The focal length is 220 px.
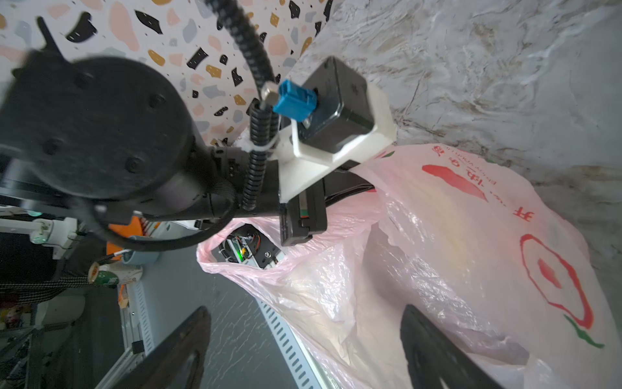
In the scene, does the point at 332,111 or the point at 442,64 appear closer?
the point at 332,111

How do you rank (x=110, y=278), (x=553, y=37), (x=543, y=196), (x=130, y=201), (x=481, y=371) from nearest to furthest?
(x=481, y=371), (x=130, y=201), (x=543, y=196), (x=553, y=37), (x=110, y=278)

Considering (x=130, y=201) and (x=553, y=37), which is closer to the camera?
(x=130, y=201)

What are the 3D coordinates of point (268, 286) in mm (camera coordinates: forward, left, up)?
(269, 46, -107)

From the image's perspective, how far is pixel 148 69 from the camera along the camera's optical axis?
0.301ft

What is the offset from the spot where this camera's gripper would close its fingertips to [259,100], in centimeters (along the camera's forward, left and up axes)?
(0.8, 2.2, 9.2)

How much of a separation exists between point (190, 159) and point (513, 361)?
404 millimetres

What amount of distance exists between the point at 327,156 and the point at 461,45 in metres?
0.46

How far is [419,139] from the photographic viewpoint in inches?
15.42

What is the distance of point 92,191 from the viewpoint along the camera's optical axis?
0.263 ft

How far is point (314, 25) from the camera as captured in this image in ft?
2.11

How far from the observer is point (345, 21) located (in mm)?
561

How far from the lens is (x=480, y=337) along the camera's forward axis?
287 mm

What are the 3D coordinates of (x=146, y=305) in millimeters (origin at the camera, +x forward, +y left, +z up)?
(632, 464, -306)

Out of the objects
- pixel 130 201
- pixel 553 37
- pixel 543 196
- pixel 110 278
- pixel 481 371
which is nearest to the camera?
pixel 481 371

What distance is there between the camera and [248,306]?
46.7 centimetres

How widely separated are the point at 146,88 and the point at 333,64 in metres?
0.08

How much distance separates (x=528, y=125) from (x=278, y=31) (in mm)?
588

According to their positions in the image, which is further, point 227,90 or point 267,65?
point 227,90

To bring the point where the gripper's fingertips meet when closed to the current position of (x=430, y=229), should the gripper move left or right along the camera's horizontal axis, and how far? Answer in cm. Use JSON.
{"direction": "right", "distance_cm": 8.9}

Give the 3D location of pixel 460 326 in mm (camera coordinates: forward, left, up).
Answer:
(299, -213, -171)

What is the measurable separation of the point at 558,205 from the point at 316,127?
380 millimetres

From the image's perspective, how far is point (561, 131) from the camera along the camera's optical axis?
0.998 ft

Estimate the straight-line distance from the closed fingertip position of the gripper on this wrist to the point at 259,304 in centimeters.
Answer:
41.0

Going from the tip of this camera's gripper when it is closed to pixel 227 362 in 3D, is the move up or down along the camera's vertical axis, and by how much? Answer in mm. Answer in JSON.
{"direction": "down", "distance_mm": 281}

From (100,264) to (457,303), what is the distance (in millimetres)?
825

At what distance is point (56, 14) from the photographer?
0.38 m
